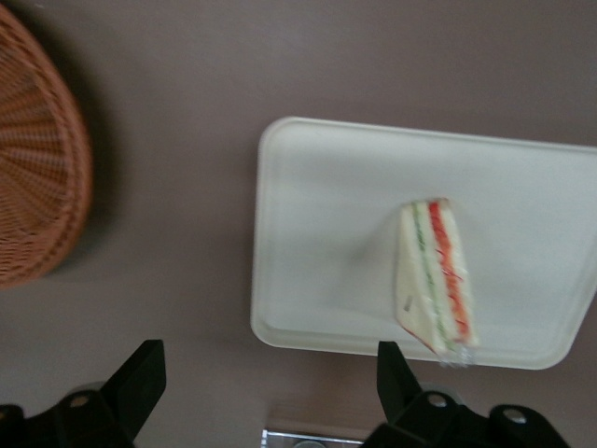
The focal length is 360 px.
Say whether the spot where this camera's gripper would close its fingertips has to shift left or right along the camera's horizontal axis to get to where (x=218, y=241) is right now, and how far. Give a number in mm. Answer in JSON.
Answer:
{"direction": "left", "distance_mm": 79}

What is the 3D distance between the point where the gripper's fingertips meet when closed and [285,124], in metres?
0.243

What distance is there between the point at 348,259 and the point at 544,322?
0.248 metres

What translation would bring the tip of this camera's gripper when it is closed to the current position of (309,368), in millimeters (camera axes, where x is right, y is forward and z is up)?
(23, 297, -125)

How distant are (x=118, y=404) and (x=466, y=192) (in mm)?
356

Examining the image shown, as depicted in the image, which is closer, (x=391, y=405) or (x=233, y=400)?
(x=391, y=405)

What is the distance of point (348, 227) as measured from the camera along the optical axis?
389 mm

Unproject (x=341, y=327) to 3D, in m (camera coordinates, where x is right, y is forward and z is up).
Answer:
(0.049, 0.436, -0.118)

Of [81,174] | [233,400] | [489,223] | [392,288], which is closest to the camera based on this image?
[81,174]

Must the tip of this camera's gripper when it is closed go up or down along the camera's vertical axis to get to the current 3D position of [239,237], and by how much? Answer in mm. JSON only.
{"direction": "up", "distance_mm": 43}

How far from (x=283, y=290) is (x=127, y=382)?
308 millimetres

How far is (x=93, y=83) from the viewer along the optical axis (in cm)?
34.2

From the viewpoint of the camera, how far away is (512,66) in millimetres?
328

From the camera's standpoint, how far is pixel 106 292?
42.7 cm

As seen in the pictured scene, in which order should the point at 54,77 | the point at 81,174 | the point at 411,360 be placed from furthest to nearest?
the point at 411,360, the point at 81,174, the point at 54,77

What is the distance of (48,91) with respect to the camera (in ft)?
0.951

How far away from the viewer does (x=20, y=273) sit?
13.98 inches

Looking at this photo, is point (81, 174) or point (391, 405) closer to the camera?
point (391, 405)

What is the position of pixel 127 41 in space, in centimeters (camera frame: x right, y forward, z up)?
(-15.9, 32.9, 17.2)

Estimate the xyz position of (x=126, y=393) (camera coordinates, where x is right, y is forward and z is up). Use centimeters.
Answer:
(-5.6, 11.5, -5.3)

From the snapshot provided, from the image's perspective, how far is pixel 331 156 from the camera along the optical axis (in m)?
0.362

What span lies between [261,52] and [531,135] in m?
0.270

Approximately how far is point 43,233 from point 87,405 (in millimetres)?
355

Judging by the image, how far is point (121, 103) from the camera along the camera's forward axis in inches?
13.71

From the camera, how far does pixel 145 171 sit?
37.3 cm

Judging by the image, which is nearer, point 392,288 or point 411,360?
point 392,288

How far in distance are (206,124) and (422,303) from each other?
268mm
